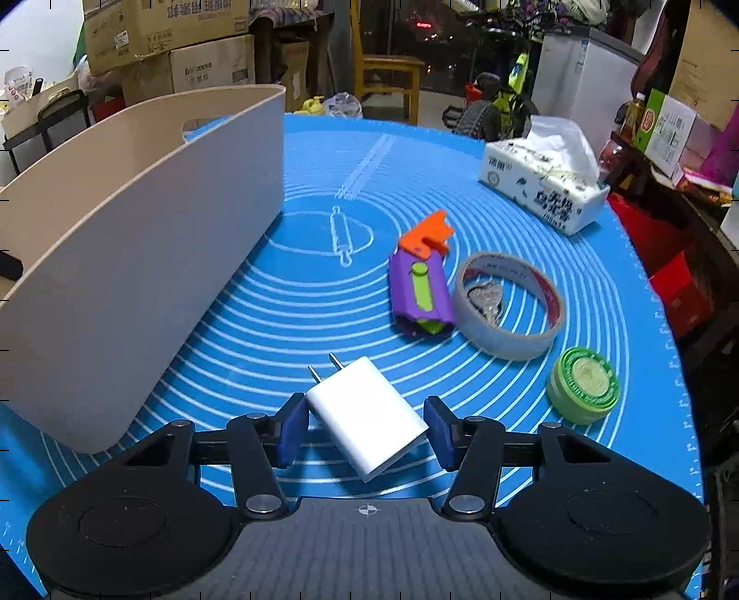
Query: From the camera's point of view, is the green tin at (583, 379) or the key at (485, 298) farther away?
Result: key
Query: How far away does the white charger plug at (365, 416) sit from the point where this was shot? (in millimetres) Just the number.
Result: 130
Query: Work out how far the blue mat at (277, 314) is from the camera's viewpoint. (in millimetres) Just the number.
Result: 225
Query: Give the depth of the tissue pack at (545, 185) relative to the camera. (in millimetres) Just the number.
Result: 303
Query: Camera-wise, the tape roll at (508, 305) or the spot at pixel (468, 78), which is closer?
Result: tape roll at (508, 305)
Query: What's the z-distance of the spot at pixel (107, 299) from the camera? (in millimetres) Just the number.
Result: 118
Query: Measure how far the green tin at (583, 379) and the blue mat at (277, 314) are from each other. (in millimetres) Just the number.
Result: 199
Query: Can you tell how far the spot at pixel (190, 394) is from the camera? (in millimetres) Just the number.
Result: 180
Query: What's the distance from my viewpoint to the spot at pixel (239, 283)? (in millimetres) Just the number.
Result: 242
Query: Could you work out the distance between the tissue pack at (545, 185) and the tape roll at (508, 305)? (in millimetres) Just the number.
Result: 164
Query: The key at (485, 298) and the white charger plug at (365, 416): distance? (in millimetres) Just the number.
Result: 145
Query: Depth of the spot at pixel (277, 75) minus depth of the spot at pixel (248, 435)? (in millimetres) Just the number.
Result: 1031
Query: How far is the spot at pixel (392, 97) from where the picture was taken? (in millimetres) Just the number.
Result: 2312
